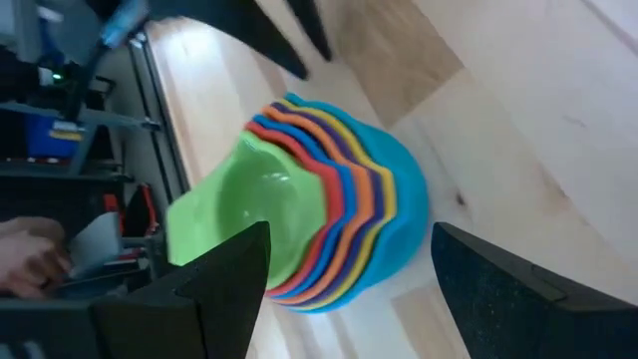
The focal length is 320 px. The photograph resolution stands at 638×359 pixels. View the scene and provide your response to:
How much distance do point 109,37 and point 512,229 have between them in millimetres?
215

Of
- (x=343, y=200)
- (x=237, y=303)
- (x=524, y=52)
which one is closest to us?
(x=237, y=303)

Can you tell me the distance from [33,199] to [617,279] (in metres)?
2.66

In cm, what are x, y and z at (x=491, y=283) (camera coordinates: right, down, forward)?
(3.9, 2.3, 7.4)

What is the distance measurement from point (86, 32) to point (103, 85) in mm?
3319

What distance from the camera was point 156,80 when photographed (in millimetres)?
348

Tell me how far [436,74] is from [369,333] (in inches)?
5.28

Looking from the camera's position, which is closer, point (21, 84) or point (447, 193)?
point (447, 193)

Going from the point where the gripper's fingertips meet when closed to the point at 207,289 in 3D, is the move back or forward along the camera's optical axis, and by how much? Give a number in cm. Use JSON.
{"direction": "back", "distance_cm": 4.7}

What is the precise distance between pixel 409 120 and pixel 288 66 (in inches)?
2.79

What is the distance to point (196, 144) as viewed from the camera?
289 millimetres

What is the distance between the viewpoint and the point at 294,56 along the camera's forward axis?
17.4 centimetres

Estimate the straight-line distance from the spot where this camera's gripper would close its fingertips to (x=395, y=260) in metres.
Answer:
0.04

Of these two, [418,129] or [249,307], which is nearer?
[249,307]

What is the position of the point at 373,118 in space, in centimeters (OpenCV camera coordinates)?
(2.7, -3.4, 17.2)

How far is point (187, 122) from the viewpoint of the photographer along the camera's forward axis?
300 millimetres

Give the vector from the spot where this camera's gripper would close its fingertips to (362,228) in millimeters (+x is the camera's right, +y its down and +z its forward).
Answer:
(3, -2, 4)

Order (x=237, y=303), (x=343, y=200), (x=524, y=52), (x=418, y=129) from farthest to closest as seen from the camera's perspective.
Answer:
(x=418, y=129) → (x=524, y=52) → (x=343, y=200) → (x=237, y=303)

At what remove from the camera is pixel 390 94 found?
0.17 meters

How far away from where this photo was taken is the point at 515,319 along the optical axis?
0.219 feet

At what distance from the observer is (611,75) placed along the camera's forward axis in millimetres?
110

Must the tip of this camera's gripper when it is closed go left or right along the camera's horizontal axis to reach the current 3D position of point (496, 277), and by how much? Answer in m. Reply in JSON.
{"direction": "right", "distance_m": 0.029}

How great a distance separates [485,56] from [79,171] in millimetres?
2764

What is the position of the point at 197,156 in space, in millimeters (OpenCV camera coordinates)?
(-111, -23, 287)

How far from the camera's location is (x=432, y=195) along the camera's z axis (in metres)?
0.15

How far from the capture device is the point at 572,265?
0.12 m
